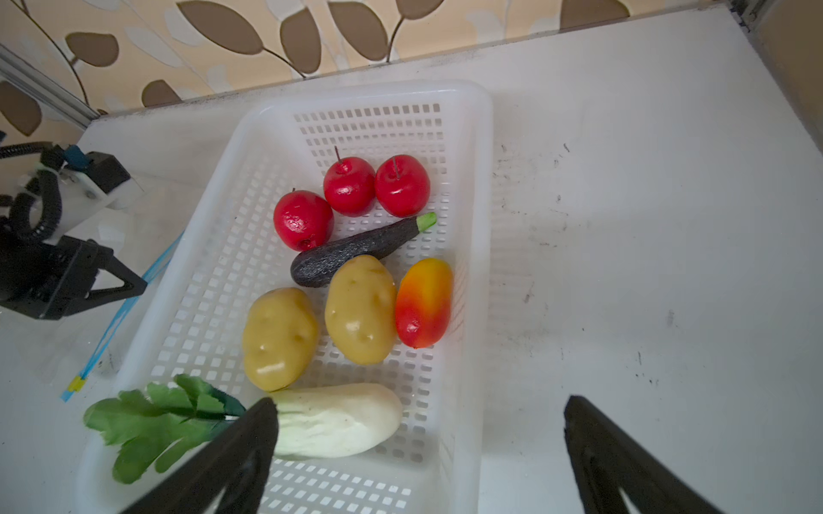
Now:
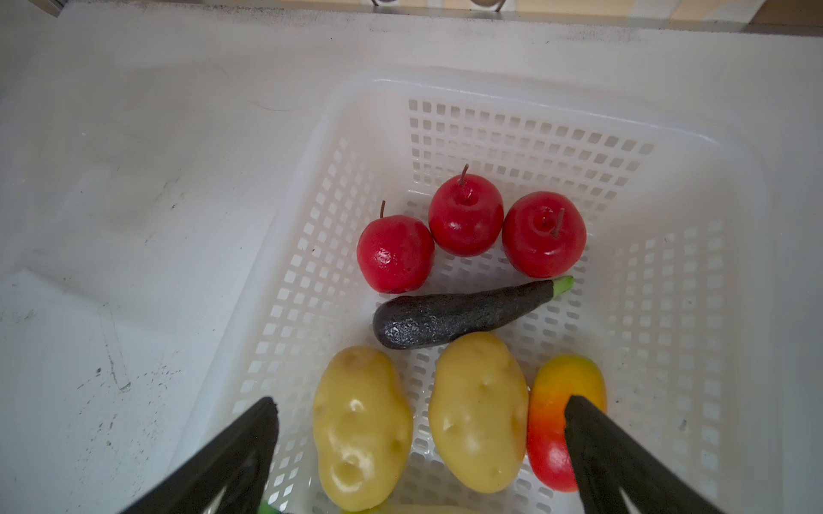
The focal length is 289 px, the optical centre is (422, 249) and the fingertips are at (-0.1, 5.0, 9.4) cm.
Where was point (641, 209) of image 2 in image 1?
[459, 151]
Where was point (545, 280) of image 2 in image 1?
[411, 217]
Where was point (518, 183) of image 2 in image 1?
[386, 157]
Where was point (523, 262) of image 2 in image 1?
[389, 206]
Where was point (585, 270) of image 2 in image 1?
[448, 210]
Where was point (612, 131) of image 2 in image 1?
[411, 101]
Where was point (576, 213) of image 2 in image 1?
[417, 162]
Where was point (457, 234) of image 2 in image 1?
[343, 198]
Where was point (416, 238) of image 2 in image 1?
[314, 205]
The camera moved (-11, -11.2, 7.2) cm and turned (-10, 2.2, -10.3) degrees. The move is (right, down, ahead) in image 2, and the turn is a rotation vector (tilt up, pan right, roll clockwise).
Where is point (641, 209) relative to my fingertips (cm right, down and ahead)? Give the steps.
In image 1: (459, 151)
Lens distortion: small
With the camera's turn undone = (459, 151) rotated by (10, -2.2, 10.3) degrees = (473, 100)
Parallax in x = 473 - 641 = -168 px
Pixels from centre = 473 - 422 = 51 px
Depth = (focal length * move right - pixels from centre * move ahead) / parallax = (289 * (-11) - 51 * 7.2) / (-168) = (-3179 - 367.2) / (-168) = -3546.2 / (-168) = 21.1 cm
Right of the camera = (x - centre x) * depth / focal length = (641 - 422) * 21.1 / 289 = 16.0 cm
Down from the camera = (y - centre y) * depth / focal length = (209 - 249) * 21.1 / 289 = -2.9 cm
From the fingertips = (right, down, depth) - fingertips = (16.0, -2.9, 21.1) - (-0.1, 5.0, 9.4) = (16.1, -7.9, 11.7) cm
If I closed now, would that point be between the fingertips? no
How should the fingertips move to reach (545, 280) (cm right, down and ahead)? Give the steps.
In image 1: (411, 217)
Lens distortion: small
With the camera's turn undone = (411, 217) rotated by (10, -2.2, 10.3) degrees = (410, 162)
Parallax in x = 410 - 545 = -135 px
Pixels from centre = 410 - 422 = -12 px
Depth = (focal length * move right - pixels from centre * move ahead) / parallax = (289 * (-11) - (-12) * 7.2) / (-135) = (-3179 - (-86.4)) / (-135) = -3092.6 / (-135) = 22.9 cm
Right of the camera ~ 9.8 cm
Down from the camera ~ 2.3 cm
From the fingertips = (right, down, depth) - fingertips = (9.8, 2.3, 22.9) - (-0.1, 5.0, 9.4) = (9.9, -2.7, 13.5) cm
If I closed now, would that point be between the fingertips? no
